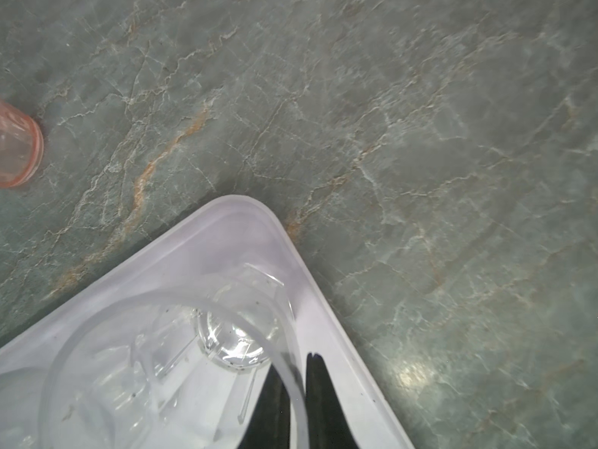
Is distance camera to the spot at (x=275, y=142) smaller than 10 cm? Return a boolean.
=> False
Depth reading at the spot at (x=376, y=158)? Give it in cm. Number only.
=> 17
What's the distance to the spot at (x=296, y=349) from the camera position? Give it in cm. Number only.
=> 16
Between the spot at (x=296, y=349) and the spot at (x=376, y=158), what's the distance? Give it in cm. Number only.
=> 13
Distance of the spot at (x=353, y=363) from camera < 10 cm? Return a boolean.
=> False
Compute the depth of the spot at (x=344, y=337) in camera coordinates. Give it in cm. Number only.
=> 16
